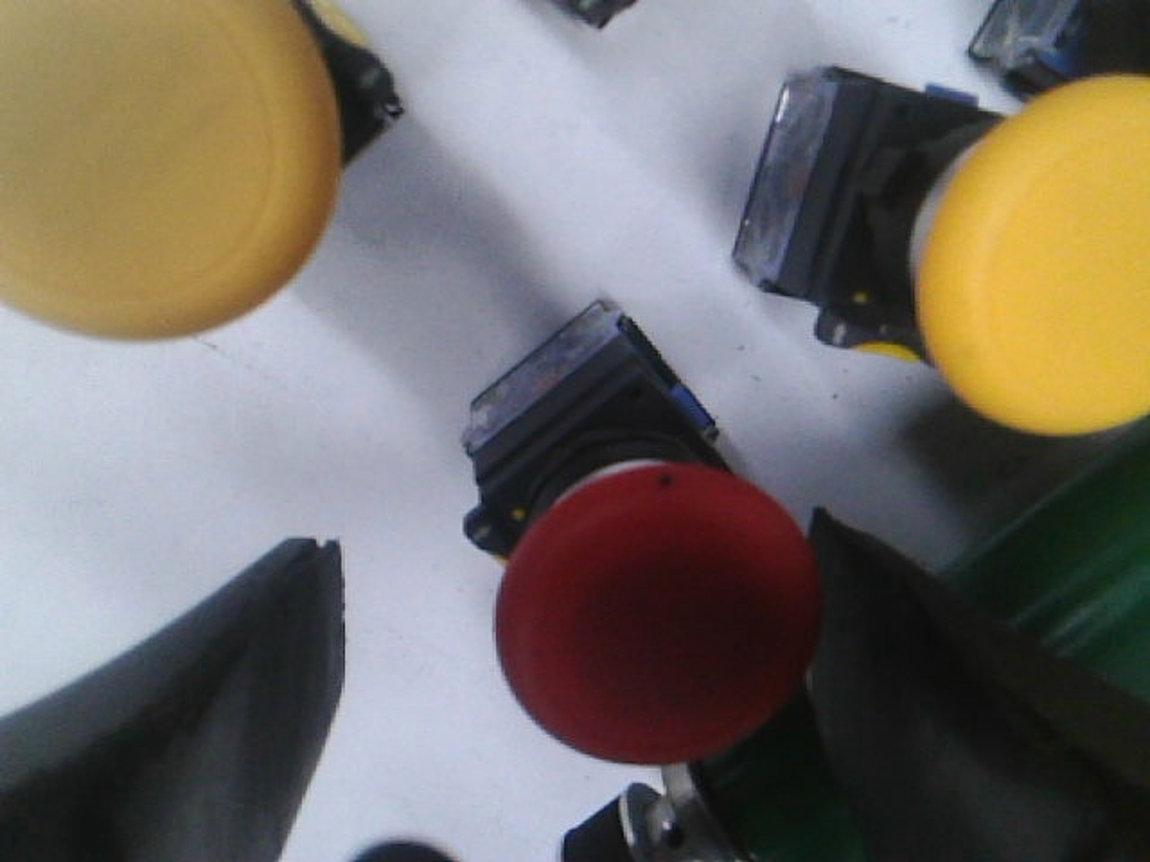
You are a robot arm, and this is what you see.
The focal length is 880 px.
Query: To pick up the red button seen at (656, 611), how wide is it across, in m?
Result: 0.037
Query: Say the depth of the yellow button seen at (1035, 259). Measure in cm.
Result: 9.3
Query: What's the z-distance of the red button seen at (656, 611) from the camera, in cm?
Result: 10.0
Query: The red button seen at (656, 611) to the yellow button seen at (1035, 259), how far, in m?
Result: 0.055
